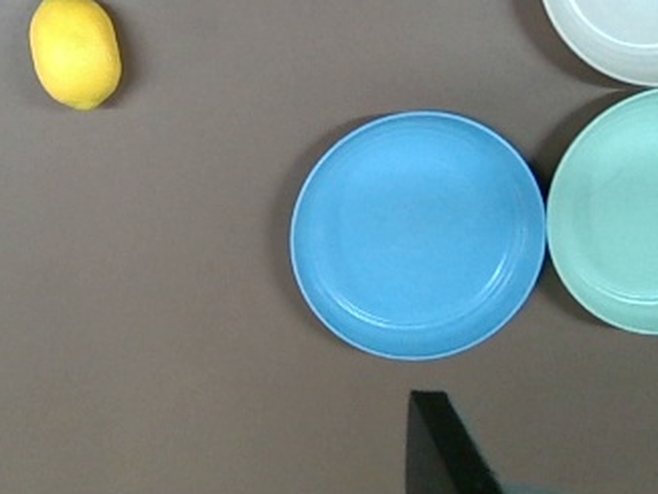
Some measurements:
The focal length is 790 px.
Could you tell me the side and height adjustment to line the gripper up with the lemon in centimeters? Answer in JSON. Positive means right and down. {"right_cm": -9.8, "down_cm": -9.1}
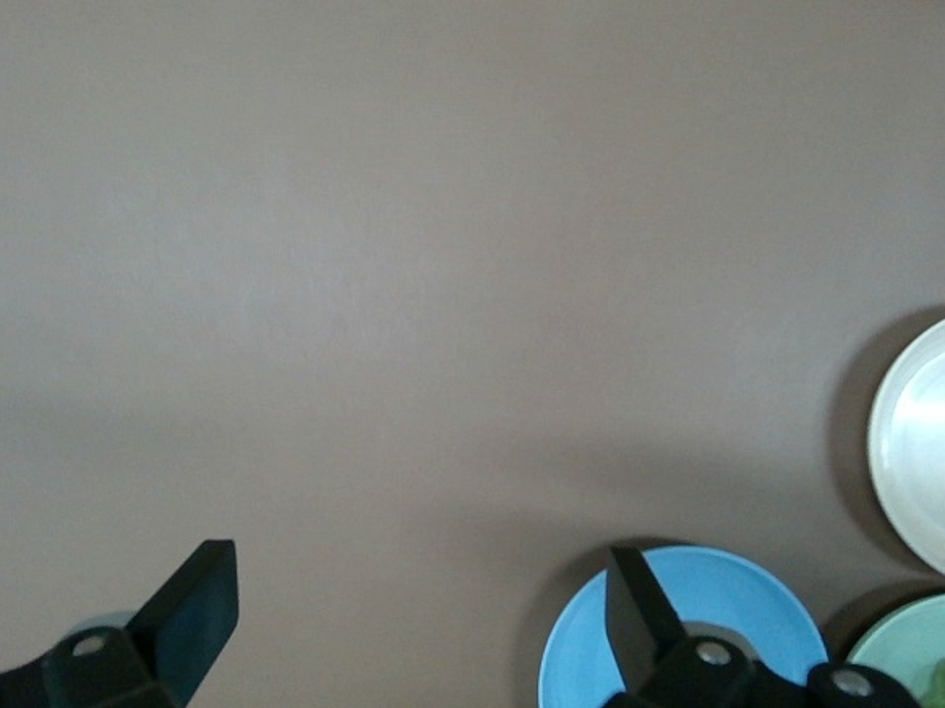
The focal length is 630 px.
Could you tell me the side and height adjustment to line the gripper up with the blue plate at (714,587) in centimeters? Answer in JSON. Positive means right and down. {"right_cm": 18.8, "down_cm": 13.7}
